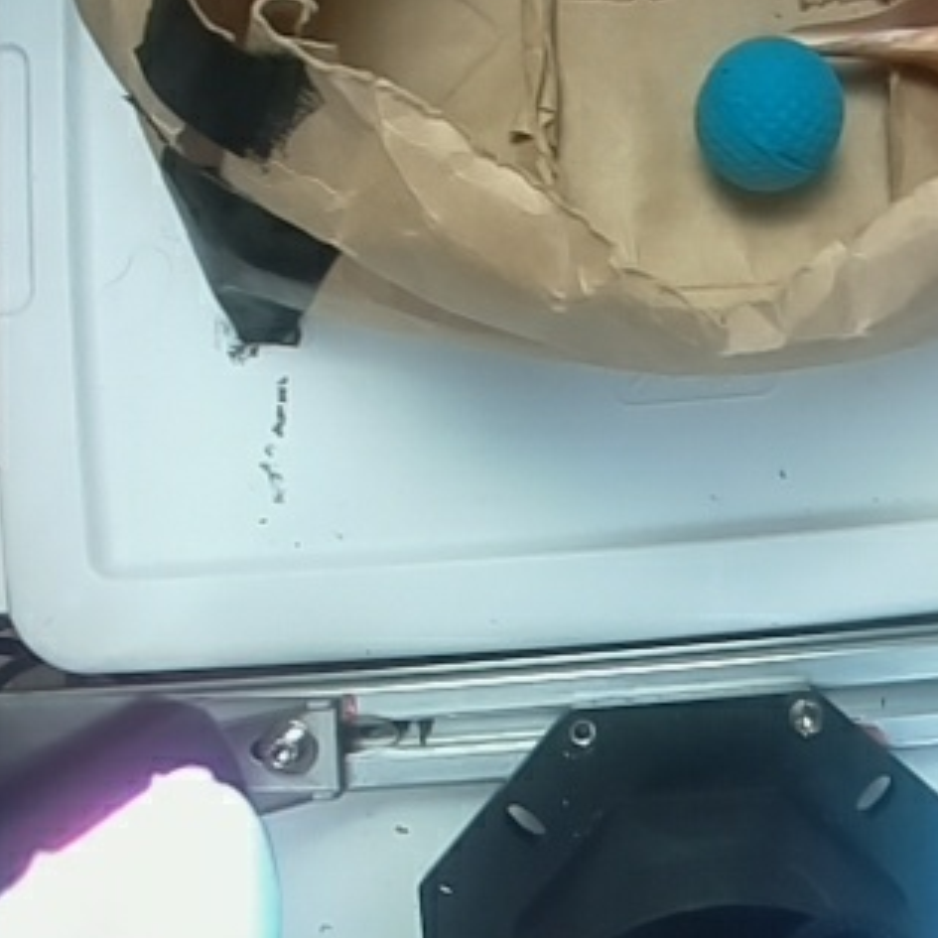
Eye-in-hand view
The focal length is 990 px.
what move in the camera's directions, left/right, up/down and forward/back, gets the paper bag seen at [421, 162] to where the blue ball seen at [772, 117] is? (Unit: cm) right 7.5, then up 3.7, then forward 9.7
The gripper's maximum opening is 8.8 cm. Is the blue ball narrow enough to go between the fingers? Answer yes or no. yes
